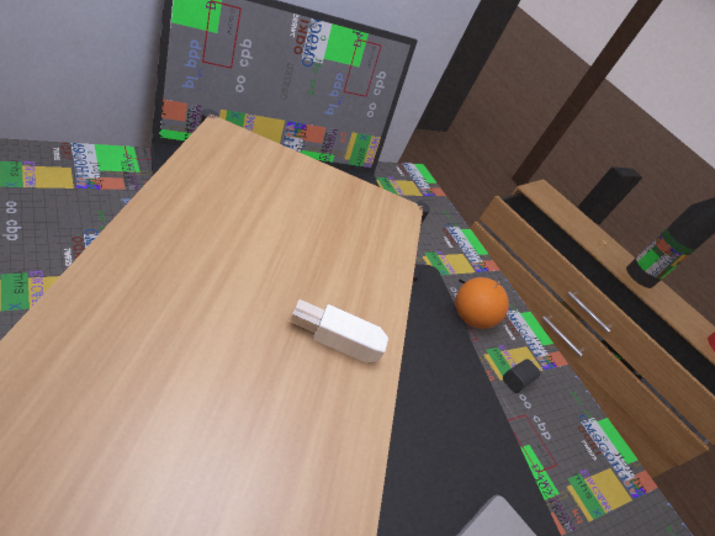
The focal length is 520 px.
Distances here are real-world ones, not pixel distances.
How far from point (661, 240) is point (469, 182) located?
1253 millimetres

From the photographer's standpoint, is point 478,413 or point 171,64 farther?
point 171,64

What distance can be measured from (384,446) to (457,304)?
440mm

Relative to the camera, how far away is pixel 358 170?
0.820 meters

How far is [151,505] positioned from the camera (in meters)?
0.190

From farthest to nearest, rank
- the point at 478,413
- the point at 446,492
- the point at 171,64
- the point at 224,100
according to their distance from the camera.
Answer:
the point at 224,100, the point at 171,64, the point at 478,413, the point at 446,492

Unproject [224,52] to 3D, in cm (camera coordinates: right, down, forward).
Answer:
(-16.7, -27.2, 65.2)

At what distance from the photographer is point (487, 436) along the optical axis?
56.7 cm

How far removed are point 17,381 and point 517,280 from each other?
56.14 inches

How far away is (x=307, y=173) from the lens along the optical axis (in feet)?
1.229

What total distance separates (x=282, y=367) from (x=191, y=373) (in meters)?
0.044

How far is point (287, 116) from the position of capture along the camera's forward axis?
72.8cm

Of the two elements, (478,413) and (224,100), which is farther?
(224,100)

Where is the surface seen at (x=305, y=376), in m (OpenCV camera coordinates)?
(-0.026, 0.054, 0.254)

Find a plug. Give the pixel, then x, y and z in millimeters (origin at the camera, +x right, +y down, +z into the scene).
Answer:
(342,332), at (-8, 33, 264)

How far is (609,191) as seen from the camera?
2.539m

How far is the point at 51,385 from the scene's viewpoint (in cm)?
20.7

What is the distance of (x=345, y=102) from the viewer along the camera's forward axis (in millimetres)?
747
